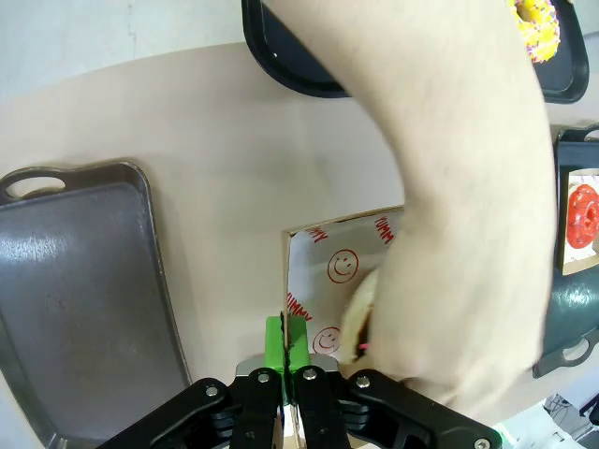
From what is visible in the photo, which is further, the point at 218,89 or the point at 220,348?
the point at 220,348

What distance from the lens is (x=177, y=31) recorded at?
0.951 feet

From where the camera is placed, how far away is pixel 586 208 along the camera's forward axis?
0.353 meters

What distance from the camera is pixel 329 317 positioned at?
0.164m

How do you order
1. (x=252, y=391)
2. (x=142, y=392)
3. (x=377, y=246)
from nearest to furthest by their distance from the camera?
(x=252, y=391)
(x=377, y=246)
(x=142, y=392)

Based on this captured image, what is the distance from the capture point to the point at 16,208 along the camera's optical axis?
0.291m

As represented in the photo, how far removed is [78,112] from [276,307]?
0.297 metres

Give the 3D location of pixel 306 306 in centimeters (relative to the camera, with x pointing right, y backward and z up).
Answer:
(0.6, -16.0, -3.6)

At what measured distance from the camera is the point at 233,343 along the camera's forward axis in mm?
356

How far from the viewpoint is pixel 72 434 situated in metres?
0.349

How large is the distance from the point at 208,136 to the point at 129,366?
0.893 feet

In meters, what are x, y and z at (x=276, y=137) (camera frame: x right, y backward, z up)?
(-0.017, -0.323, 0.092)

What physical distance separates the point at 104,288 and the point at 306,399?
1.029 feet

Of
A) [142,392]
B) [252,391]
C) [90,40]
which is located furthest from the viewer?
[142,392]

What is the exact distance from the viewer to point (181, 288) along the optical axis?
0.337 metres

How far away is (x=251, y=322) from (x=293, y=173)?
0.534 feet

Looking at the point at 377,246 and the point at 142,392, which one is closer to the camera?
the point at 377,246

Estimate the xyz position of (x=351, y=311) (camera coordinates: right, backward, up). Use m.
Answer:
(0.028, -0.158, -0.039)

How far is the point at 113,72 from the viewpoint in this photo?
0.287 m

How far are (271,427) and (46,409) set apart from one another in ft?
1.550

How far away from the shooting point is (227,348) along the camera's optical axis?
0.357 meters

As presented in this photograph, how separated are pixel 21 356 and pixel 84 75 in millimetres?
358
